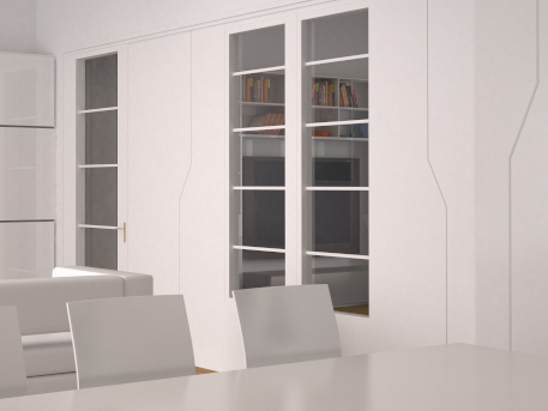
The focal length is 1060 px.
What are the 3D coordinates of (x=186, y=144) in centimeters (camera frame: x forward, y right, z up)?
(781, -65, 45)

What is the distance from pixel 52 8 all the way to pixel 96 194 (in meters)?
1.73

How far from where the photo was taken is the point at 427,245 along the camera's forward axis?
6.03m

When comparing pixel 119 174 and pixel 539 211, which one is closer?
pixel 539 211

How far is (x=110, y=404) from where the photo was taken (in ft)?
9.50

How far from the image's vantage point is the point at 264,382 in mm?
3253

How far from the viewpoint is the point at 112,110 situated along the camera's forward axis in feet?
31.4

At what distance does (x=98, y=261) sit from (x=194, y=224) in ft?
6.75

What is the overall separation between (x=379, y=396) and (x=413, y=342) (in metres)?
3.09

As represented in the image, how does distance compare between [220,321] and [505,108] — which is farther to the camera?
[220,321]

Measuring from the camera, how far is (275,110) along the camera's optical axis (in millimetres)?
7093

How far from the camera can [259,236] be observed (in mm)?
7238

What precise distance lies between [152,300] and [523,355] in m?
1.32

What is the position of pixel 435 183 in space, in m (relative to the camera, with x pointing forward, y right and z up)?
(5.98, 0.88, 0.12)

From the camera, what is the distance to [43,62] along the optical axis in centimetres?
928

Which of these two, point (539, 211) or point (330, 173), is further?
point (330, 173)

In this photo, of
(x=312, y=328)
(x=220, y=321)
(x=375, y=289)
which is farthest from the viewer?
(x=220, y=321)

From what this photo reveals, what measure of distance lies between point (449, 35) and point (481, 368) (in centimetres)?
275

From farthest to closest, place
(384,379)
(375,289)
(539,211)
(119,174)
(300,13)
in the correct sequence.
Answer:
(119,174) → (300,13) → (375,289) → (539,211) → (384,379)

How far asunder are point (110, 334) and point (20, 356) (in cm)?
36

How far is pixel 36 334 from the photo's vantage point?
18.2 feet

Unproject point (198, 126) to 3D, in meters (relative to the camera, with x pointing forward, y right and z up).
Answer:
(7.69, -0.55, 0.57)

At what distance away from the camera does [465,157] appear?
5.82m
